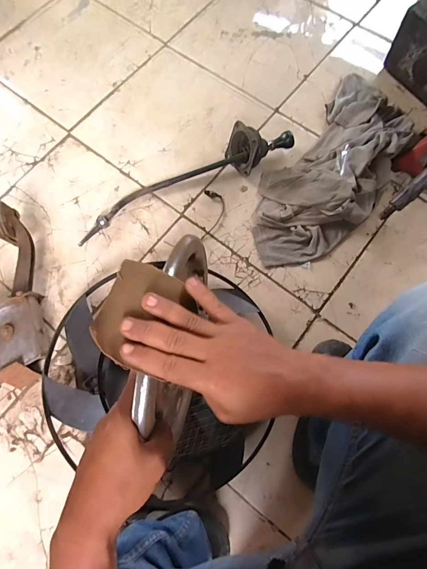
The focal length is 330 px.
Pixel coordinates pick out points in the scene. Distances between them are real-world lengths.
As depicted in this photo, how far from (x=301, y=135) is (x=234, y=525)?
90.6cm

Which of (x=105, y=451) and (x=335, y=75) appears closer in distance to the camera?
(x=105, y=451)

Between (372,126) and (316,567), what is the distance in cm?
90.4

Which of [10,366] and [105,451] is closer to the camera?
[105,451]

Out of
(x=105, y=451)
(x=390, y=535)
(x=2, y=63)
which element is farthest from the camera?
(x=2, y=63)

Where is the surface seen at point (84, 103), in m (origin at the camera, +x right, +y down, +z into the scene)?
(-0.348, -0.489, 0.895)

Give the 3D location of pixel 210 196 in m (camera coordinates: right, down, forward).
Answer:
(-0.007, -0.220, 0.834)

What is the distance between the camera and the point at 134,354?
0.913 ft

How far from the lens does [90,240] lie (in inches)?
31.84

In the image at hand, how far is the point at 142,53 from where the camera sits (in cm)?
94.4

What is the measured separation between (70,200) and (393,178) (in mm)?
812

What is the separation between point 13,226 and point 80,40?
616 millimetres

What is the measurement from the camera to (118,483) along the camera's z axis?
26.1cm

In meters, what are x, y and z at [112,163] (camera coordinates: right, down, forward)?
(-0.263, -0.313, 0.859)

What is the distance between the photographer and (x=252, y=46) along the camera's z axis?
95.3cm

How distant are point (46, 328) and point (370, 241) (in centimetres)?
77.9

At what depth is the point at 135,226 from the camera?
816 millimetres

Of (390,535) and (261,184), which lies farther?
(261,184)

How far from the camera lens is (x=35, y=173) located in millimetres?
853

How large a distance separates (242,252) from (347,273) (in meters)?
0.249

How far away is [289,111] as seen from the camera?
89.9cm

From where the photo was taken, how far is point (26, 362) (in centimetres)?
67.2

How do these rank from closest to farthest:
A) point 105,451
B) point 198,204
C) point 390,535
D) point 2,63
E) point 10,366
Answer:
1. point 105,451
2. point 390,535
3. point 10,366
4. point 198,204
5. point 2,63
